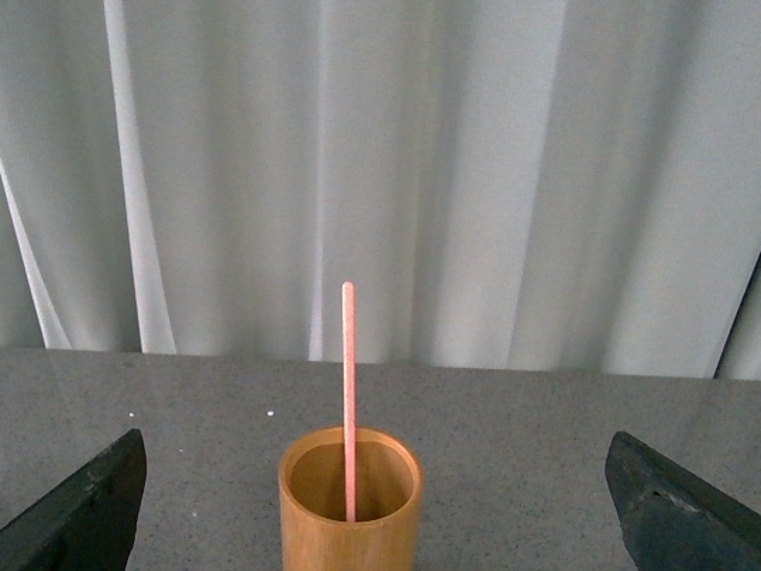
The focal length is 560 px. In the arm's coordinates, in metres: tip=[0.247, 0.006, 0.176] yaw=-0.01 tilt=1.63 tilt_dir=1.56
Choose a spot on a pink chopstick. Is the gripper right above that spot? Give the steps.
Pink chopstick: pixel (348, 398)
Going straight down, the gripper lands: below the picture
Gap right in the picture: about 0.006 m
Gap up in the picture: about 0.206 m
Picture right, in the arm's axes = (cos(yaw), sin(yaw)) = (cos(-0.01), sin(-0.01)) = (1.000, -0.010)
Picture up, in the arm's axes = (-sin(yaw), cos(yaw)) = (0.010, 1.000)
Move = gap right * picture right + gap up * picture up = 0.006 * (1.000, -0.010) + 0.206 * (0.010, 1.000) = (0.008, 0.206) m
Goal = tip + move = (0.247, 0.006) + (0.008, 0.206) = (0.255, 0.212) m
Length of the move = sqrt(0.008^2 + 0.206^2) = 0.206 m
Lined up (within 0.02 m)? 0.206 >= 0.02, so no
